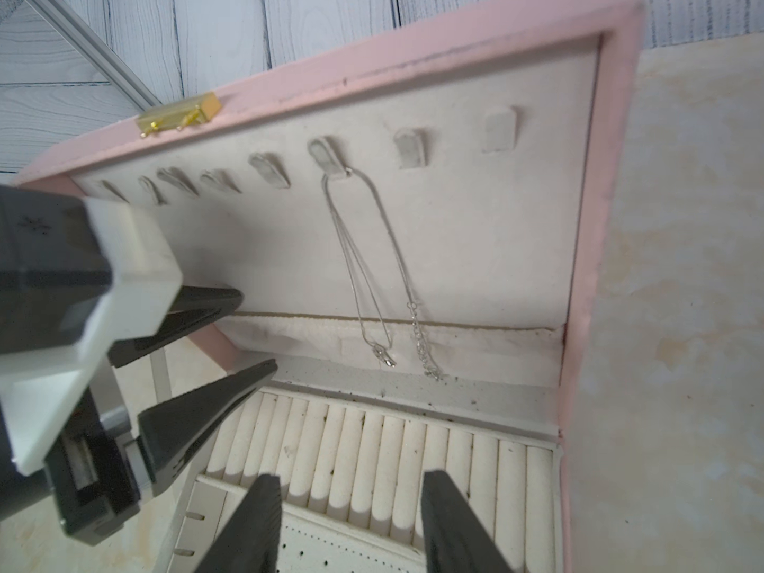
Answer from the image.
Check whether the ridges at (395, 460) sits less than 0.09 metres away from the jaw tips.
Nope.
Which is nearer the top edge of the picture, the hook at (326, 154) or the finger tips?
The hook at (326, 154).
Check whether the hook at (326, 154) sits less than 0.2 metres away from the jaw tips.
Yep.
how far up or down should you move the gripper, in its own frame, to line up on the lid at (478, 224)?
0.048 metres up.
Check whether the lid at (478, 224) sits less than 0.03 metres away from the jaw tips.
Nope.
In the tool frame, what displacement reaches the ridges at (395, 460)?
0.027 metres to the right, 0.100 metres down, 0.080 metres forward.
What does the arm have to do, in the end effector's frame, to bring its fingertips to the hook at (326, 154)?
0.008 metres to the left, 0.068 metres up, 0.057 metres forward.
